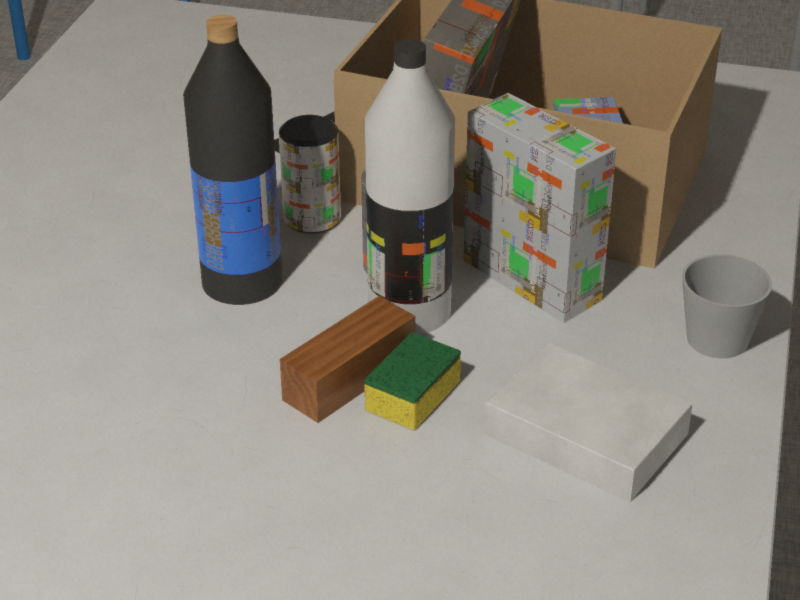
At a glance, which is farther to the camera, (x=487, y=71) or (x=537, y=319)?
(x=487, y=71)

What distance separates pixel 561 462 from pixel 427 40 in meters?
0.509

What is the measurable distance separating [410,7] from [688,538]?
80.8 centimetres

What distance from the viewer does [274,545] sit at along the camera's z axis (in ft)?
4.429

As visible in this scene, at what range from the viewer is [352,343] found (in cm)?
149.5

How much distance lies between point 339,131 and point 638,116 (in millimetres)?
389

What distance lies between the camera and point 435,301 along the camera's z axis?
1575 millimetres

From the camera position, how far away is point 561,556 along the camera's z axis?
4.392 ft

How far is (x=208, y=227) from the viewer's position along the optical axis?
62.31 inches

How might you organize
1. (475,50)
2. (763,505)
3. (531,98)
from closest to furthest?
(763,505)
(475,50)
(531,98)

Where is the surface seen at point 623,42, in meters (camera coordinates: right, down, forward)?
(0.267, -0.308, 1.828)

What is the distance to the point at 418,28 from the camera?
1920 mm

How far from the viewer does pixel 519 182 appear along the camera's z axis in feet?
5.138

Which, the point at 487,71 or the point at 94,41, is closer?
the point at 487,71

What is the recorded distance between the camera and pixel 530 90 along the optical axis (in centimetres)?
191.3

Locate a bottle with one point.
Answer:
(233, 170)

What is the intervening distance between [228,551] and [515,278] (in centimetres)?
47.0

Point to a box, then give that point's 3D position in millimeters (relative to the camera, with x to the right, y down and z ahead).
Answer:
(537,205), at (140, -96, 1559)

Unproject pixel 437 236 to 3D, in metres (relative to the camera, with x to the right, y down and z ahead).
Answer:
(0.037, -0.063, 1.527)
